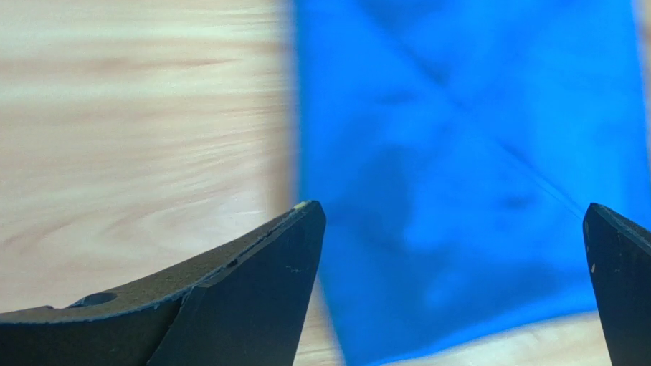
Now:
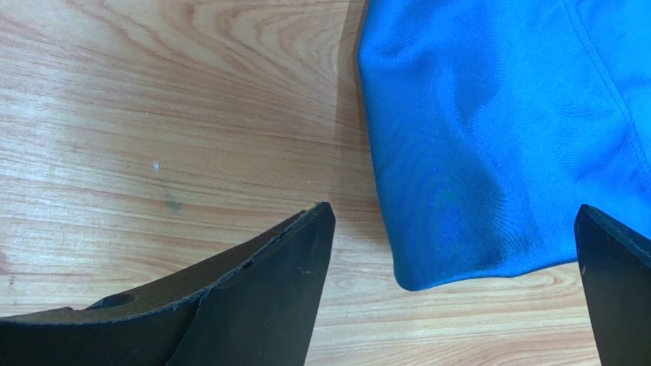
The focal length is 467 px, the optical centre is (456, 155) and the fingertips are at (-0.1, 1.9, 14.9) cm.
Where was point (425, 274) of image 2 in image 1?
[377, 358]
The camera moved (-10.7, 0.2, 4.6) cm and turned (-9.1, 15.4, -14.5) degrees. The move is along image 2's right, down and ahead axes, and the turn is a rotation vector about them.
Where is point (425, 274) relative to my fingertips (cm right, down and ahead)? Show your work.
Same point in image 1: (377, 358)
Lens distortion: small
Without the rotation = (377, 358) rotated by (9.1, -15.4, 14.5) degrees = (204, 247)
Shift in x = 204 - 425 = -221 px
Pixels from centre = 204 - 456 = -252 px
Depth = (focal length * move right - pixels from centre * move ahead) / shift = (467 * (-10.7) - (-252) * 4.6) / (-221) = (-4996.9 - (-1159.2)) / (-221) = -3837.7 / (-221) = 17.4 cm
Right of the camera = (x - centre x) * depth / focal length = (425 - 456) * 17.4 / 467 = -1.2 cm
Down from the camera = (y - centre y) * depth / focal length = (274 - 155) * 17.4 / 467 = 4.4 cm
From the fingertips = (right, down, depth) - fingertips = (-1.2, 4.4, 17.4) - (-0.1, 1.9, 14.9) = (-1.1, 2.5, 2.5) cm
Between the fingers? no
